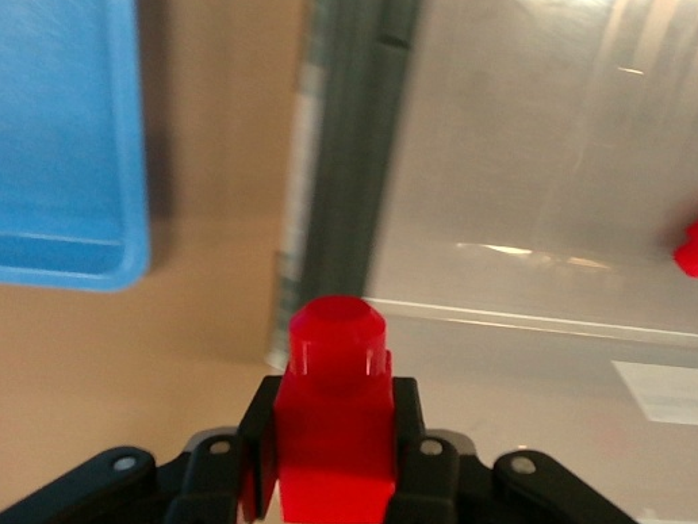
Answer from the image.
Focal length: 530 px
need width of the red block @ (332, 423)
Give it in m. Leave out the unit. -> 0.029
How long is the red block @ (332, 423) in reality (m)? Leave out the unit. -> 0.057
